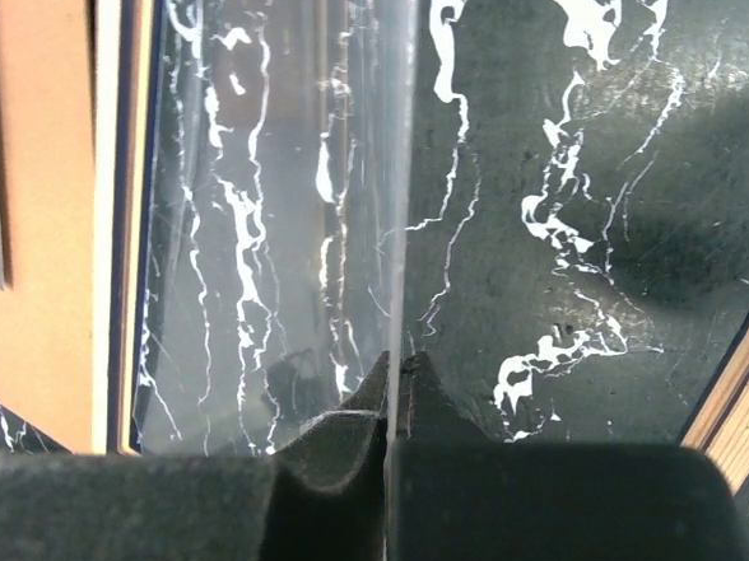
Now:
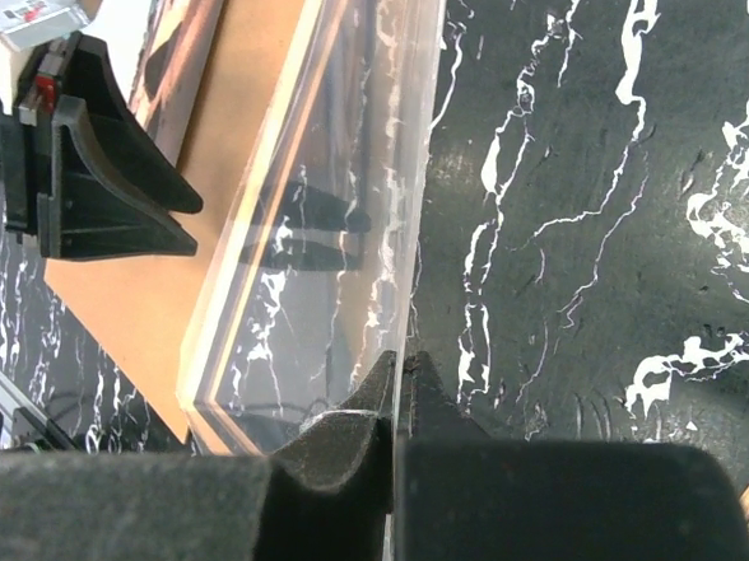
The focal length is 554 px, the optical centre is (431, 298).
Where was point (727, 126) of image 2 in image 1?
[548, 124]
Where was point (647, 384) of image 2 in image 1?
[511, 383]
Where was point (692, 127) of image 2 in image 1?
[515, 126]
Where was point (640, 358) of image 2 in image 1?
[500, 359]
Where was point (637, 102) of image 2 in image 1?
[457, 100]
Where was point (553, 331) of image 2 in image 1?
[417, 339]
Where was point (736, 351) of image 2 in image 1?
[585, 347]
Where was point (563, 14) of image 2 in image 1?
[363, 1]
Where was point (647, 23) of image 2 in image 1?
[454, 10]
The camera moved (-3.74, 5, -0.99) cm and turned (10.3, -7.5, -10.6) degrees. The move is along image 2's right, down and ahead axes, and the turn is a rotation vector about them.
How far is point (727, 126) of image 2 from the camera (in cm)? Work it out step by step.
In image 1: (548, 124)
Lens distortion: small
With the camera's turn undone = (548, 124) rotated by (-10.3, 7.5, 10.6) degrees = (642, 254)
Parallax in y = 254 - 126 = 128 px
Pixels from centre = 254 - 298 = -44 px
Depth = (focal length * move down - pixels from centre * move ahead) / parallax = (554 * 5 - (-44) * (-0.99)) / 128 = (2770 - 43.56) / 128 = 2726.44 / 128 = 21.3 cm
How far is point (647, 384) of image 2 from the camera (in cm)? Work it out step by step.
In image 1: (511, 383)
Lens distortion: small
With the camera's turn undone = (511, 383) rotated by (-10.3, 7.5, 10.6) degrees = (564, 514)
Parallax in y = 514 - 384 = 130 px
Pixels from centre = 514 - 298 = 216 px
Depth = (focal length * move down - pixels from centre * move ahead) / parallax = (554 * 5 - 216 * (-0.99)) / 130 = (2770 - (-213.84)) / 130 = 2983.84 / 130 = 23.0 cm
